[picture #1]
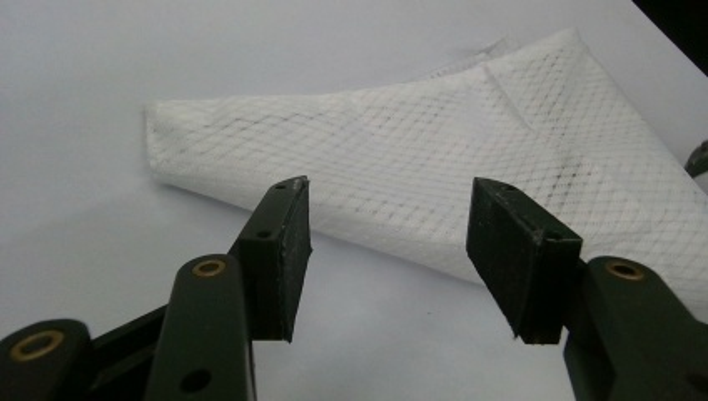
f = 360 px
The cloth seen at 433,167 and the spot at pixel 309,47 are 10 centimeters apart.
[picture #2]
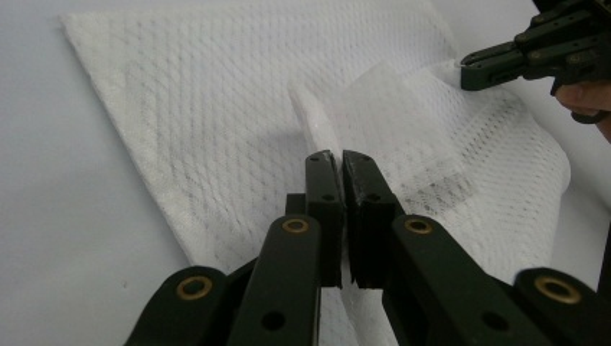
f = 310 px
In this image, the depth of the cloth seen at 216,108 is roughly 15 centimeters.
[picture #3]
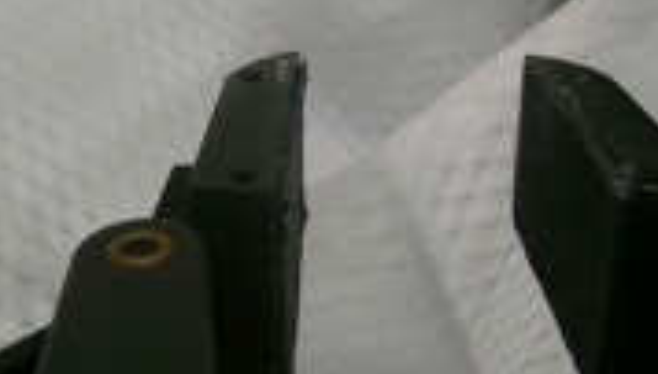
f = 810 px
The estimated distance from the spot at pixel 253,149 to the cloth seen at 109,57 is 12 centimeters.
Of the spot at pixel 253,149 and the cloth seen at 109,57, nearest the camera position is the spot at pixel 253,149.
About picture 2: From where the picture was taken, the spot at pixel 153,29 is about 15 centimeters away.
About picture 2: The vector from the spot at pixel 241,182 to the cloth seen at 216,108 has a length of 4 centimeters.
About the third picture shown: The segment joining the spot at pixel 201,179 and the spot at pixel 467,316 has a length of 10 centimeters.
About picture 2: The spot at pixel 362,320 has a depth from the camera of 10 centimeters.
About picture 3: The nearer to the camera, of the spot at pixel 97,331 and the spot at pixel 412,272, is the spot at pixel 97,331.
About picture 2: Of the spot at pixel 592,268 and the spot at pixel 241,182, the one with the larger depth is the spot at pixel 592,268.
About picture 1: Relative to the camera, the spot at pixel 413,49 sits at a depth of 25 centimeters.
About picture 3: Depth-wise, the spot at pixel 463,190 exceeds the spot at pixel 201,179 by 8 centimeters.
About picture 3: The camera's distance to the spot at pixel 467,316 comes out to 17 centimeters.
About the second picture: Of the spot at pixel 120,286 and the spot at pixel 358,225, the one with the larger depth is the spot at pixel 120,286.
